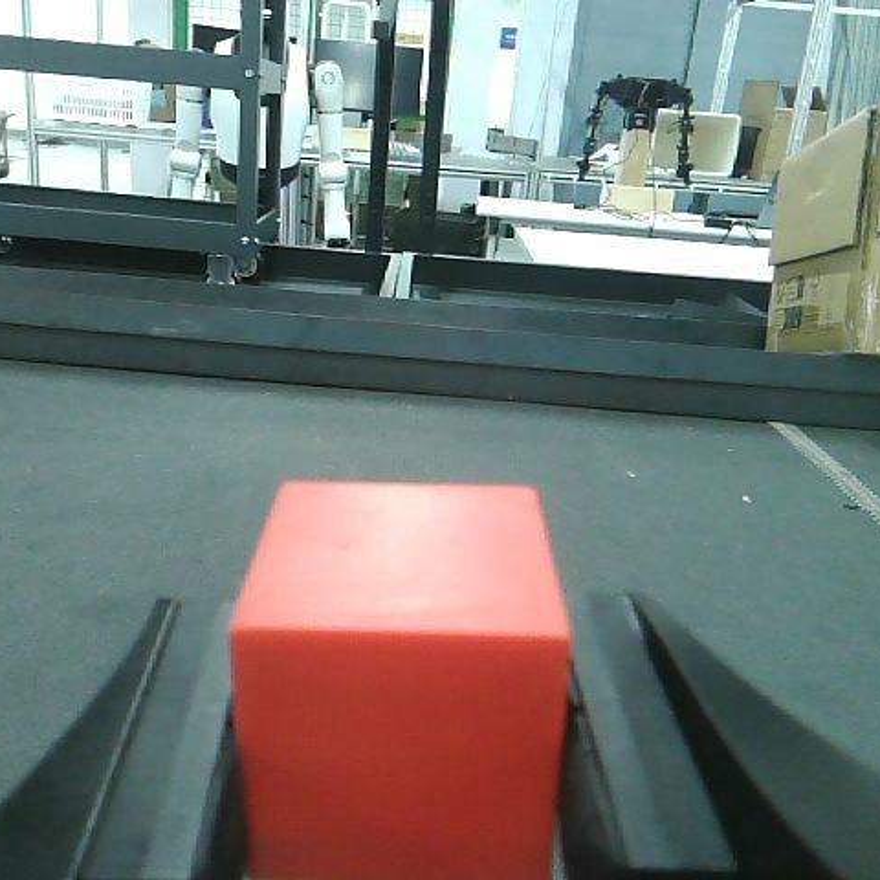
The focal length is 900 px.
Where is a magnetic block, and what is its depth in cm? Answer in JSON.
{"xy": [398, 679], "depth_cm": 8.6}
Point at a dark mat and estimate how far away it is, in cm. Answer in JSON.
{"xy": [24, 475], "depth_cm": 72.7}
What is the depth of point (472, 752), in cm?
9.0
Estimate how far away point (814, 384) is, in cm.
96.2
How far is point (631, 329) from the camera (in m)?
1.219
